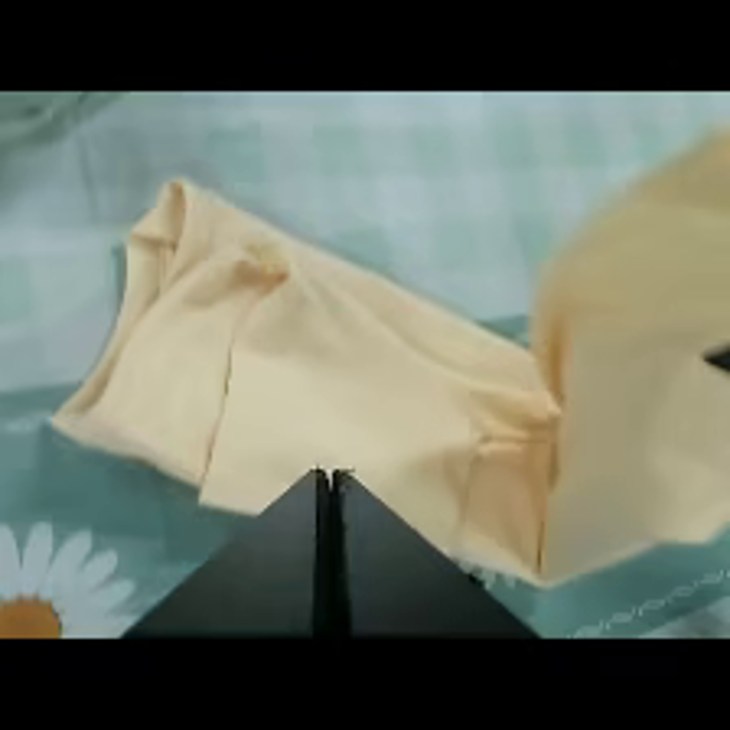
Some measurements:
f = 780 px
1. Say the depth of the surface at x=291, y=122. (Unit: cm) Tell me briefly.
53.0 cm.
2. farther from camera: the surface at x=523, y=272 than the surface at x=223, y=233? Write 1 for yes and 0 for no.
1
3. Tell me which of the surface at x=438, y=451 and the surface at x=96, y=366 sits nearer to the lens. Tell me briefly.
The surface at x=96, y=366, I think.
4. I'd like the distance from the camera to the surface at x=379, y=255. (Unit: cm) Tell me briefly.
Its depth is about 54.6 cm.
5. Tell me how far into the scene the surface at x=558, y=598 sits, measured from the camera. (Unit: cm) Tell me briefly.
Roughly 57.1 cm from the viewpoint.
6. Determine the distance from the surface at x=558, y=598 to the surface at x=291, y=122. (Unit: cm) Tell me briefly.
approx 38.8 cm
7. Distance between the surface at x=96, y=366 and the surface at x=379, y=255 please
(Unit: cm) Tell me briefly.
About 21.0 cm apart.
